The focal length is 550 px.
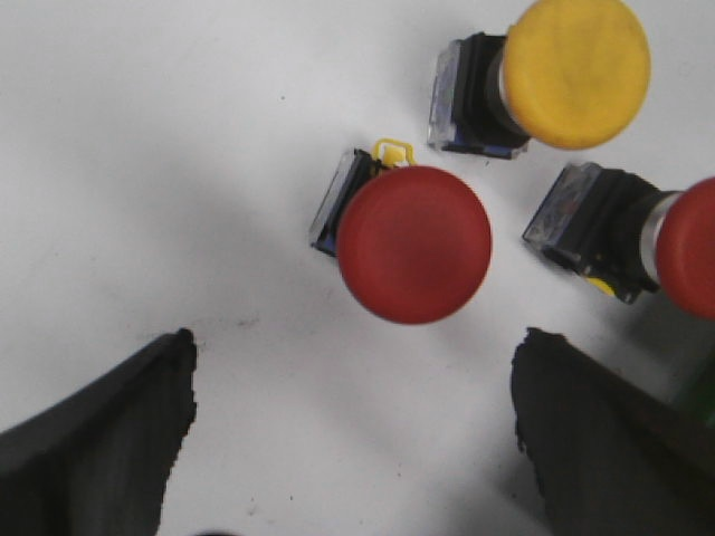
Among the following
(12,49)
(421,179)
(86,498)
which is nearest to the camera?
(86,498)

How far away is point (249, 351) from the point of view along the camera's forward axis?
0.667 feet

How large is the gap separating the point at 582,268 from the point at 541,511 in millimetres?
117

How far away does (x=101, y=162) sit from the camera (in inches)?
7.33

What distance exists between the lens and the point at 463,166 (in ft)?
0.69

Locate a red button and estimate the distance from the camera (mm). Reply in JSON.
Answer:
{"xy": [413, 260], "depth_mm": 131}

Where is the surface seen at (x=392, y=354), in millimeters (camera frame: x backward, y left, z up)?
(-214, -13, -43)

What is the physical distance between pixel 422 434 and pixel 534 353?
4.87 inches

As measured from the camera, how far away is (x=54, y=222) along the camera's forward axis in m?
0.18

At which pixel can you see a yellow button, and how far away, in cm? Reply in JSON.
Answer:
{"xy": [575, 69], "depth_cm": 13.4}

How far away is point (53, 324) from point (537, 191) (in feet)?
0.61

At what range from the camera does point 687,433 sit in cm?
7.4

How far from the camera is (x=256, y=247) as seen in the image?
0.20 meters

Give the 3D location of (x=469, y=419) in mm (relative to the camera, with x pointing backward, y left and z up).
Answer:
(-223, -45, -71)

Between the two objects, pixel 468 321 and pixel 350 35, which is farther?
pixel 468 321

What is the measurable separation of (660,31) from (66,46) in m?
0.22

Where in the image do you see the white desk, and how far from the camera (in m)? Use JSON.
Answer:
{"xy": [169, 168], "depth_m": 0.190}

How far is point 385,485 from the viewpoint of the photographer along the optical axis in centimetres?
22.0

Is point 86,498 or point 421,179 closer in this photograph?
point 86,498

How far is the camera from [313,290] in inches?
8.08
